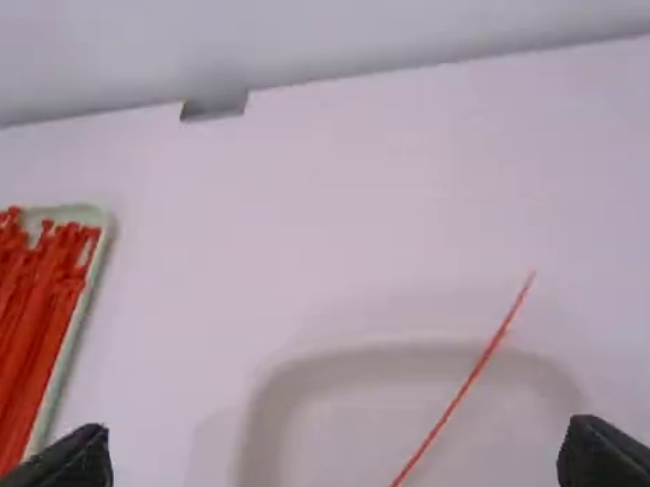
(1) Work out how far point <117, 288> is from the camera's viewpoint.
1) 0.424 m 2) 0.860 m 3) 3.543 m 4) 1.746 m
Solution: 1)
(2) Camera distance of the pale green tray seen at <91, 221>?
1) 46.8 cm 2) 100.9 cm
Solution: 1)
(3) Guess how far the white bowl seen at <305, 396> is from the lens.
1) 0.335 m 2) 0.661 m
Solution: 1)
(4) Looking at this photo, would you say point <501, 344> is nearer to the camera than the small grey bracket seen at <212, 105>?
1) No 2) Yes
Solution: 2)
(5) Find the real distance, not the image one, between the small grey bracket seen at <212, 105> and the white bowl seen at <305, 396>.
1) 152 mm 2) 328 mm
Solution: 2)
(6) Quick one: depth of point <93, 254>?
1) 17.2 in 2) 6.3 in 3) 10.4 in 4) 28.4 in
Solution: 1)
